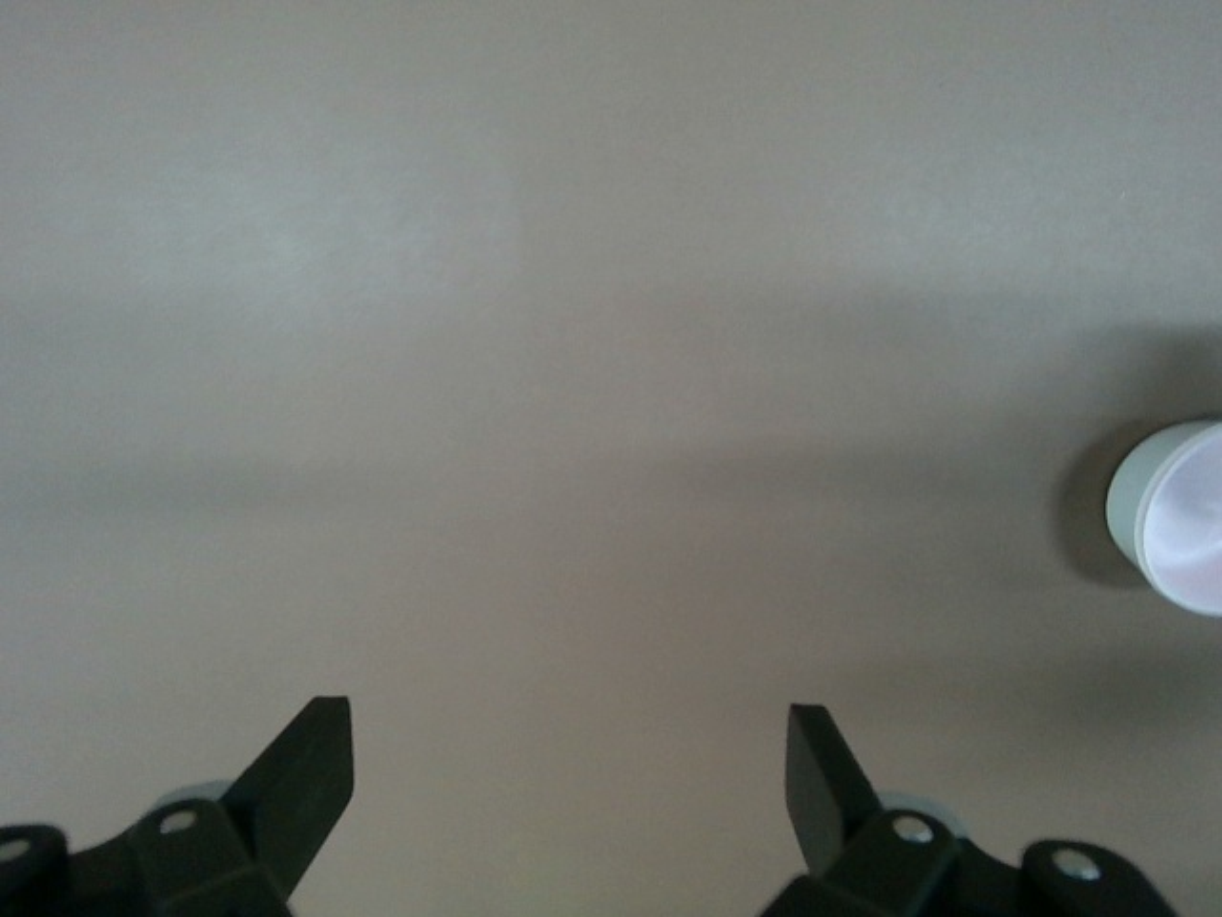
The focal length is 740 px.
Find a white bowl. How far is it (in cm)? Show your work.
Position in the image: (1165, 495)
Opposite edges: (1163, 430), (1163, 595)
Size in pixels = 595 − 430 = 165 px
True size ≈ 10.1 cm
Distance = focal length × true size / size in pixels = 740 × 10.1 / 165 = 45.3 cm
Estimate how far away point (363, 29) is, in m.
0.403
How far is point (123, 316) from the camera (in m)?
0.436
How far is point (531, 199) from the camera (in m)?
0.426
